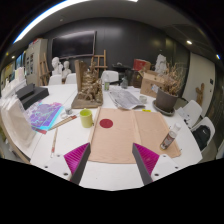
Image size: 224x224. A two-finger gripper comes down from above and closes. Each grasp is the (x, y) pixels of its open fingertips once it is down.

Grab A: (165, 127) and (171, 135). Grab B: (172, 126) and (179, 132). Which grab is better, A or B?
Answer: B

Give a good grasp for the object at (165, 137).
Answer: [[171, 126], [179, 133]]

